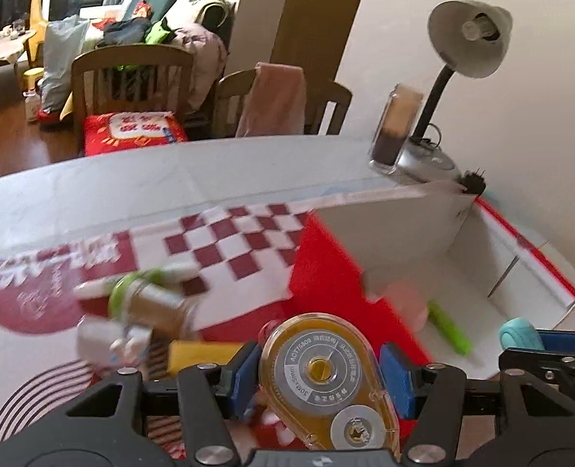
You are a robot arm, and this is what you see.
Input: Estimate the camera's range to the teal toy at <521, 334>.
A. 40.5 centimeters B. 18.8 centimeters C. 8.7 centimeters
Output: B.
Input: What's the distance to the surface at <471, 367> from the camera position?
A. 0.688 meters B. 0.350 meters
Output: B.
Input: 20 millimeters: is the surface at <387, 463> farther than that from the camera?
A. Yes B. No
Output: A.
